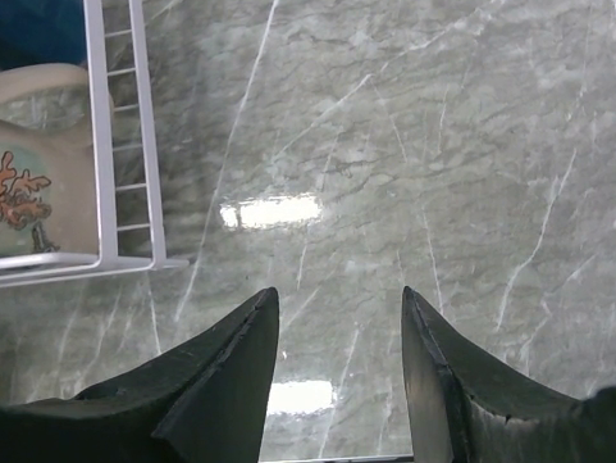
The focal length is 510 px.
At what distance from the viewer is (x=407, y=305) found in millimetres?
129

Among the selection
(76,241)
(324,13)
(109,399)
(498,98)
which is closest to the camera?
(109,399)

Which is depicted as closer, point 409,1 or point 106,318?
point 409,1

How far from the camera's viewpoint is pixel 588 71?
0.33 metres

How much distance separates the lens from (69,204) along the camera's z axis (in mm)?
298

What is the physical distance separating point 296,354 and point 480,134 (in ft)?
0.66

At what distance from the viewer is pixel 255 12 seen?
382 mm

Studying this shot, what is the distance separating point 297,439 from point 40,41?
1.007ft

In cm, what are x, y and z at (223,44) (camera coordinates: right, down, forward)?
(-6.3, -14.0, 38.5)

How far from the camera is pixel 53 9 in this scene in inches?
12.85

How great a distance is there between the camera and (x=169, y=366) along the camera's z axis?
0.09 meters

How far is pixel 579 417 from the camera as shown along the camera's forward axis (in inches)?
1.41

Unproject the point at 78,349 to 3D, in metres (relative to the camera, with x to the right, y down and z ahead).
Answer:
(-0.171, 0.088, 0.390)

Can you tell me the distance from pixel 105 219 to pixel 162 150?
124mm

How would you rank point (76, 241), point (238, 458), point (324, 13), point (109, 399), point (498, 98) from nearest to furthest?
point (109, 399), point (238, 458), point (76, 241), point (498, 98), point (324, 13)

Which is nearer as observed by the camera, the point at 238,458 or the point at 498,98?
the point at 238,458

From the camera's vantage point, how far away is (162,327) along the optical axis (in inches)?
14.84

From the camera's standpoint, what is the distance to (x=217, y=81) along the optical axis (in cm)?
38.4

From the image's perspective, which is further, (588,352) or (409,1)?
(409,1)

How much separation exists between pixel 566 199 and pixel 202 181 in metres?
0.26

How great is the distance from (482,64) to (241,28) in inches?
7.03

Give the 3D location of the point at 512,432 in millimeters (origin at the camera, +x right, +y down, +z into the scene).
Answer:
(18, 17, 41)

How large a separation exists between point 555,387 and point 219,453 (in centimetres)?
29.2
